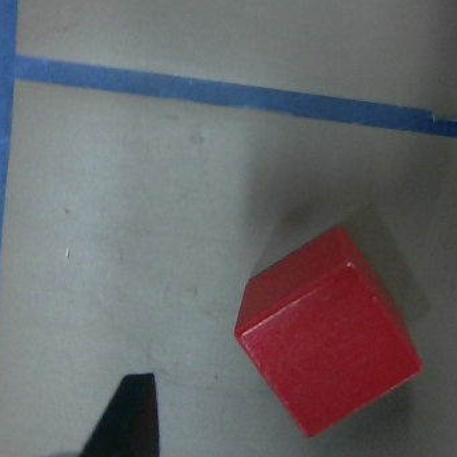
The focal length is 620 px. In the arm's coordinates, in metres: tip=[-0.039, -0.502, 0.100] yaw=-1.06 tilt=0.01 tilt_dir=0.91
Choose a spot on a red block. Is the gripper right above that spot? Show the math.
Red block: at (320, 325)
Going straight down, the gripper lands at: (331, 315)
Offset right in the image ≈ -0.003 m
Offset up in the image ≈ -0.004 m
Image right, in the arm's axes = (cos(yaw), sin(yaw)) = (cos(-1.06), sin(-1.06)) = (0.489, -0.872)
Image up, in the arm's axes = (-sin(yaw), cos(yaw)) = (0.872, 0.489)
Move = offset right × image right + offset up × image up = -0.003 × (0.489, -0.872) + (-0.004) × (0.872, 0.489) = (-0.005, 0.001) m
Target = tip + move = (-0.039, -0.502) + (-0.005, 0.001) = (-0.044, -0.501) m
Length of the move = √((-0.005)² + 0.001²) = 0.005 m
Lined up (within 0.02 m)? 0.005 < 0.02, so yes
